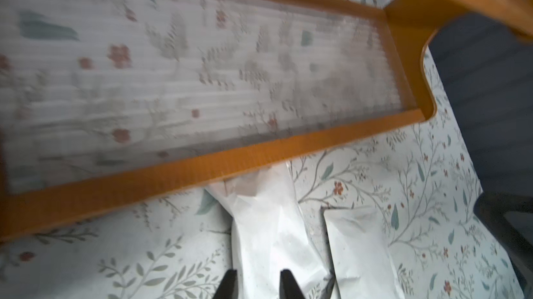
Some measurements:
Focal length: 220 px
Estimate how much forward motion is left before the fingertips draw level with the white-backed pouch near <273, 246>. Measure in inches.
2.7 inches
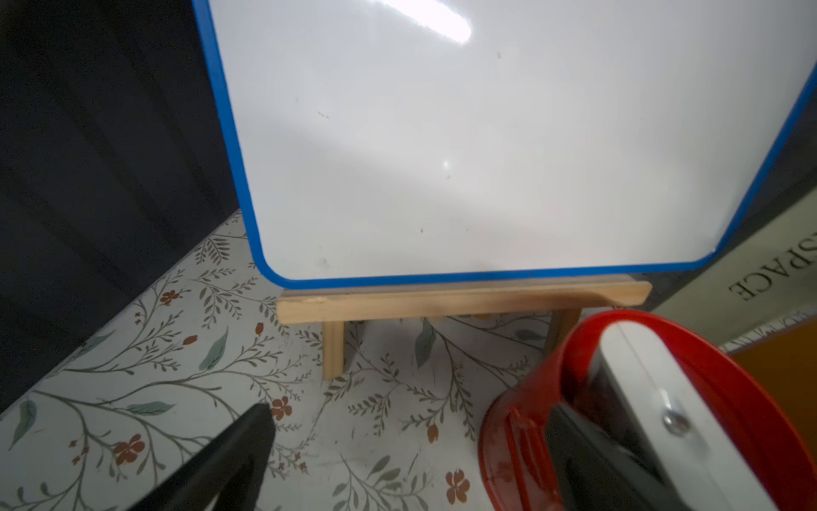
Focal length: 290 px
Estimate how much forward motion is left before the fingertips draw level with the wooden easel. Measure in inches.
3.2 inches
